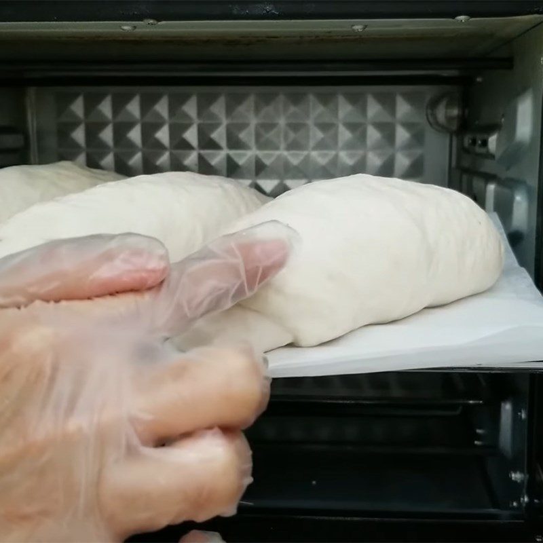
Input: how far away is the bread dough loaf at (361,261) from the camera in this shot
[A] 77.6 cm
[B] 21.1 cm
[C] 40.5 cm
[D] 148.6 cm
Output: C
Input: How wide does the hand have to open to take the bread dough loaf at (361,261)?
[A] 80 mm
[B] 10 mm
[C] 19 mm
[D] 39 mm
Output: A
